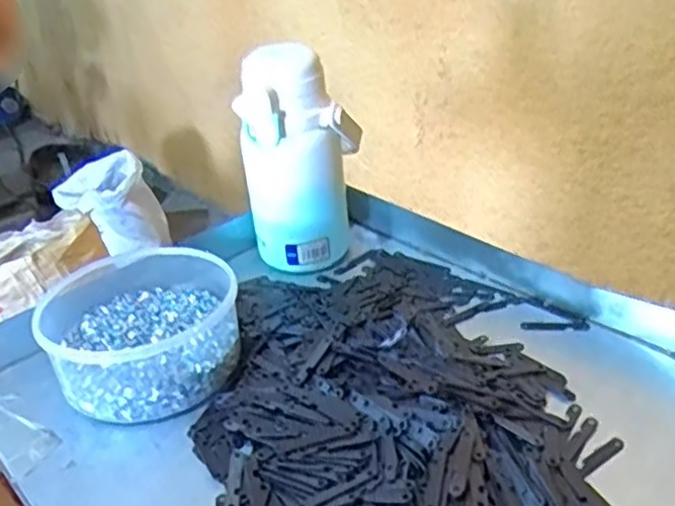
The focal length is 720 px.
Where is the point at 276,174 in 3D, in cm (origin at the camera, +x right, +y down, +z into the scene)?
(-5.4, -6.9, 63.7)

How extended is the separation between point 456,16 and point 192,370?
120.6cm

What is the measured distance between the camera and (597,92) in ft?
4.345

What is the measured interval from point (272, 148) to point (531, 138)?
39.02 inches

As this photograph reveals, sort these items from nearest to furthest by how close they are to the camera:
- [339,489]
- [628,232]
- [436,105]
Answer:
[339,489], [628,232], [436,105]

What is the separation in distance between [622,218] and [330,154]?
3.053 ft

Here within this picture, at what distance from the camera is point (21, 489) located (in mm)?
482

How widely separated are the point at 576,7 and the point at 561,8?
3.3 centimetres

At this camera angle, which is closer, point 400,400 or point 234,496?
point 234,496

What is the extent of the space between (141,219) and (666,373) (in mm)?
2008

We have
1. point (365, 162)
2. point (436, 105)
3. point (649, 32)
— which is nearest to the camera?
point (649, 32)

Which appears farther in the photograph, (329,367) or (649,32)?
(649,32)

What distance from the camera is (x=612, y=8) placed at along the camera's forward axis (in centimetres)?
122.6

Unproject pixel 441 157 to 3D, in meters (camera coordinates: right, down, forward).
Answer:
(0.249, -0.228, 1.723)

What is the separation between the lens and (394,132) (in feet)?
6.094

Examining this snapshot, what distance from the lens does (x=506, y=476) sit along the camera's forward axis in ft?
1.401

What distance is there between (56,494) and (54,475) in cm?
1.8

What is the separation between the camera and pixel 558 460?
447 millimetres

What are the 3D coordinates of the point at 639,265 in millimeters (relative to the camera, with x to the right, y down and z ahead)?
(588, 25, 1407)

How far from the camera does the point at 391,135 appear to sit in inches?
73.47

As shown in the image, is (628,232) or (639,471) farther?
(628,232)

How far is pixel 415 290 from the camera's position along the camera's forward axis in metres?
0.639

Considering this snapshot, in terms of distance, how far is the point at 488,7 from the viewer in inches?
57.32
